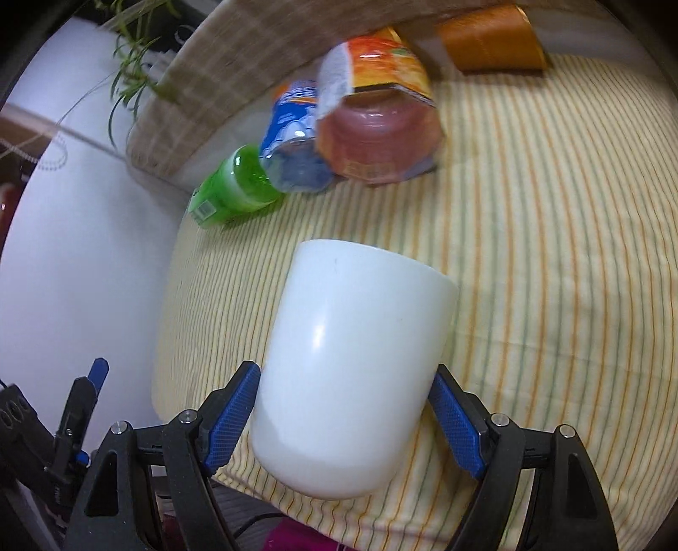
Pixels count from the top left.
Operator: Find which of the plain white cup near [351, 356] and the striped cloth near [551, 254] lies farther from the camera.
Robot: striped cloth
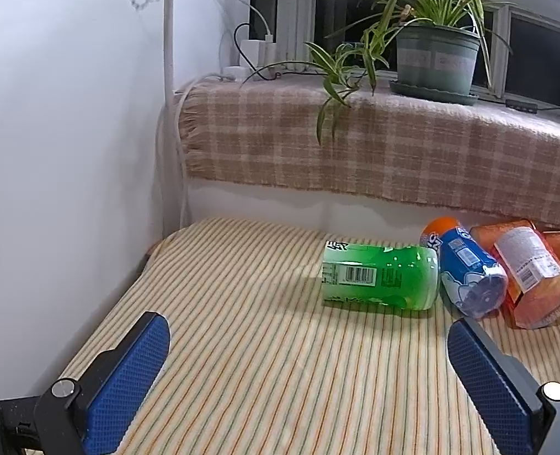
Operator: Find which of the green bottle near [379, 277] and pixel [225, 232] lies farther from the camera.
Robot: pixel [225, 232]
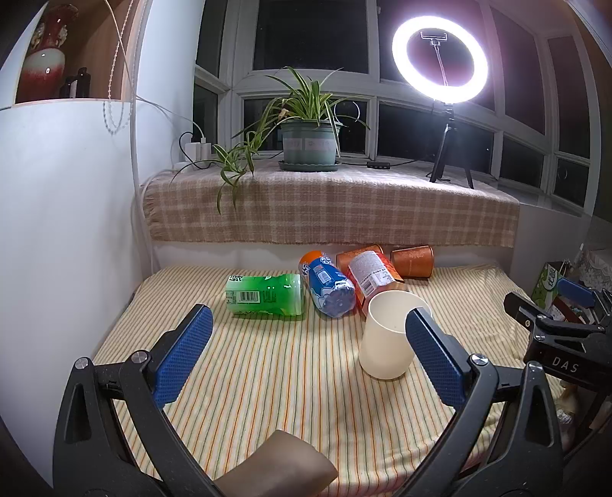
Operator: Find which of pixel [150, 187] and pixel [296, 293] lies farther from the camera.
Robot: pixel [150, 187]
